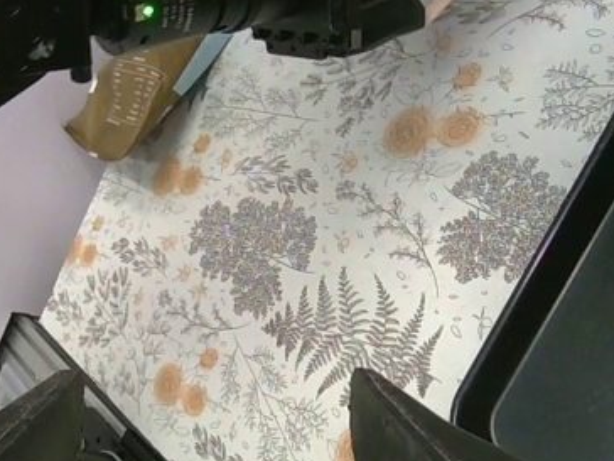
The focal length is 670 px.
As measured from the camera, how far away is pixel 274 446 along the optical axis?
19.74 inches

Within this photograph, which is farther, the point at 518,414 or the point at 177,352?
the point at 177,352

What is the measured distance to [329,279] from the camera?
0.519 meters

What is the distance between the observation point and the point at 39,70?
273mm

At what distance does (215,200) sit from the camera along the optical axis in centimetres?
63.0

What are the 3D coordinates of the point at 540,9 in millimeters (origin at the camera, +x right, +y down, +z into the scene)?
(154, -146, 481)

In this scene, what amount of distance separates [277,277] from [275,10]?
10.05 inches

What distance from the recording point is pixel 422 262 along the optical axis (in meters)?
0.474

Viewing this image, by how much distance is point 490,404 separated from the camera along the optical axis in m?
0.408

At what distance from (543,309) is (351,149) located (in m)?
0.205

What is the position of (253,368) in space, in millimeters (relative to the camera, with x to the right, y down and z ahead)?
(-44, 114, 538)

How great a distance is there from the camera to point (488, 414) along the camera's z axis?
0.407 m

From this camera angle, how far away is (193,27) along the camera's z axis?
0.314 m

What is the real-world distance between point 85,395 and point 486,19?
19.96 inches

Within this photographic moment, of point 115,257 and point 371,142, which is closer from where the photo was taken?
point 371,142

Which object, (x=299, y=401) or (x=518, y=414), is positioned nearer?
(x=518, y=414)

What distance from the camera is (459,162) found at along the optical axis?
48.2 centimetres

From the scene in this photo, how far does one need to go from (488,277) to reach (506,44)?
0.541 feet

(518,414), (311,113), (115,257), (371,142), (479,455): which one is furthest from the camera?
(115,257)

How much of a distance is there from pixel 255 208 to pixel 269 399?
0.171 metres

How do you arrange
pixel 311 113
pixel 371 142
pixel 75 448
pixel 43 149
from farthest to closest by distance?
1. pixel 43 149
2. pixel 311 113
3. pixel 371 142
4. pixel 75 448

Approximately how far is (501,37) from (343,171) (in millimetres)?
145

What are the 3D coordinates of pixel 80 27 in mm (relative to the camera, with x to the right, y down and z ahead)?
(-93, -83, 271)
